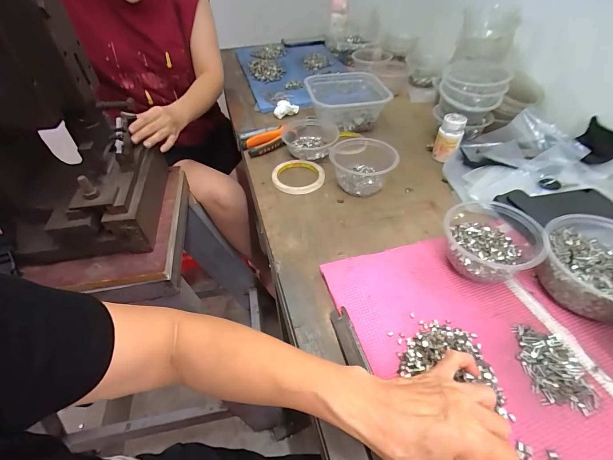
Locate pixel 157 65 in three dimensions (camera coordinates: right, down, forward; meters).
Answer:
(-0.369, -0.408, 0.775)

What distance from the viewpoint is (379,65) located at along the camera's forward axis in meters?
0.885

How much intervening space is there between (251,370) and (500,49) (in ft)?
2.536

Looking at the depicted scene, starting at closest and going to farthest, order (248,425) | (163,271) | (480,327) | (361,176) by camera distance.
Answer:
(480,327) → (163,271) → (361,176) → (248,425)

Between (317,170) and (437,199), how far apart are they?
0.221 metres

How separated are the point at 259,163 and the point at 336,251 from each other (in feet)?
0.894

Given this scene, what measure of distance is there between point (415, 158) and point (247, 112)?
462mm

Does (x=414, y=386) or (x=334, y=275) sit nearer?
(x=414, y=386)

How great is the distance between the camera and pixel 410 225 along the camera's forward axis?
0.502m

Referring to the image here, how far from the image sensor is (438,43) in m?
1.014

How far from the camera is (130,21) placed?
733 mm

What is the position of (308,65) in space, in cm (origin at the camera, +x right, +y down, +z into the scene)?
(0.7, -49.8, 94.8)

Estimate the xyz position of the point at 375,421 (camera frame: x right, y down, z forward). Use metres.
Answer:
(0.054, 0.149, 0.244)

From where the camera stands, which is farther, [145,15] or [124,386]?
[145,15]

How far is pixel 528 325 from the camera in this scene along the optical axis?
14.16 inches

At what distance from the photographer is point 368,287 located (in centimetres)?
40.5

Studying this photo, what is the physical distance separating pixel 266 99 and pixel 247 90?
0.101 metres

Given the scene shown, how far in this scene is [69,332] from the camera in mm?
222

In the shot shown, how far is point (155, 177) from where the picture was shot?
586mm

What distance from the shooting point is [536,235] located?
1.244 feet

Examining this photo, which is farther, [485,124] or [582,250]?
[485,124]

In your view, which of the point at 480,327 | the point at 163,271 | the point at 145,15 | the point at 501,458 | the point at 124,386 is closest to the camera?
the point at 501,458

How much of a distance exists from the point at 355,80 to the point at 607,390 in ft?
2.260
